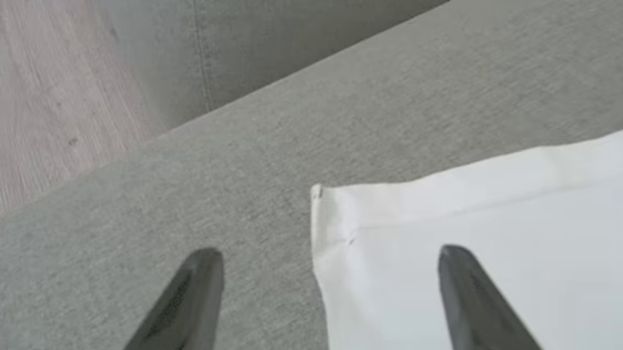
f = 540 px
Would you say the spot at pixel 559,192 lies more than 0.085m from where the camera is?
(A) Yes
(B) No
(A)

What is the distance between the camera and the spot at pixel 552,137?
(A) 0.094m
(B) 0.314m
(C) 0.172m
(C)

How far does the spot at pixel 619,349 sit from the spot at pixel 559,192?
(A) 0.027m
(B) 0.048m
(C) 0.016m
(B)

How much distance separates the camera from the spot at pixel 253,59?
(A) 2.979m
(B) 0.726m
(C) 0.358m
(D) 1.471m
(C)

